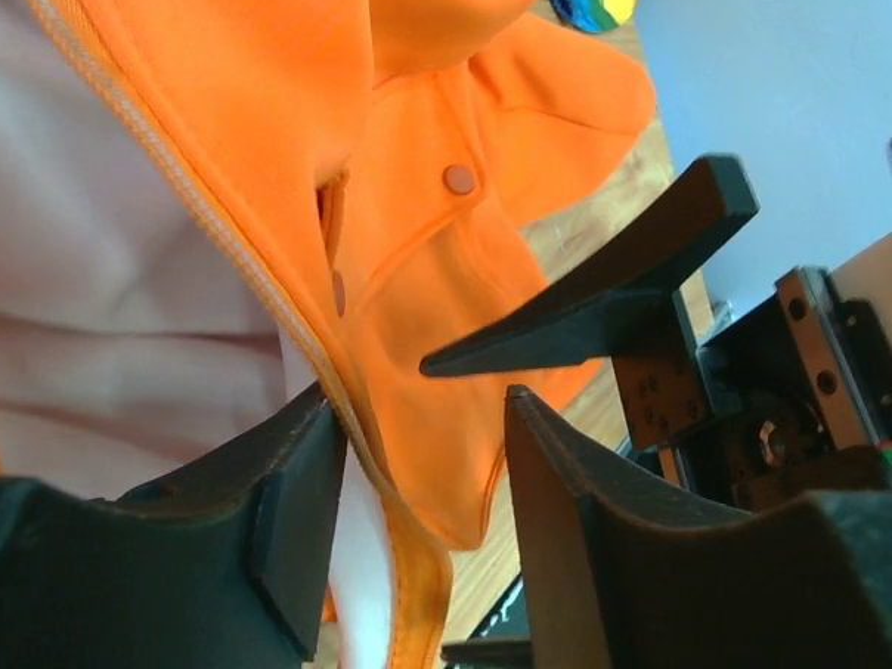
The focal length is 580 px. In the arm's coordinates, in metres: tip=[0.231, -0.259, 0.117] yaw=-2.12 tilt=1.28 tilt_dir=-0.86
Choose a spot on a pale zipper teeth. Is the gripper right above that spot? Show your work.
Pale zipper teeth: at (96, 74)
Spot straight below the gripper: (247, 414)
Gap right in the picture ≈ -0.088 m
Gap up in the picture ≈ 0.039 m
Picture right, in the arm's axes = (cos(yaw), sin(yaw)) = (cos(-2.12), sin(-2.12)) = (-0.522, -0.853)
Picture up, in the arm's axes = (-sin(yaw), cos(yaw)) = (0.853, -0.522)
Move = gap right × picture right + gap up × picture up = -0.088 × (-0.522, -0.853) + 0.039 × (0.853, -0.522) = (0.079, 0.055) m
Goal = tip + move = (0.231, -0.259) + (0.079, 0.055) = (0.310, -0.204) m
Length of the move = √(0.079² + 0.055²) = 0.096 m
Lined up (within 0.02 m)? 0.096 ≥ 0.02, so no
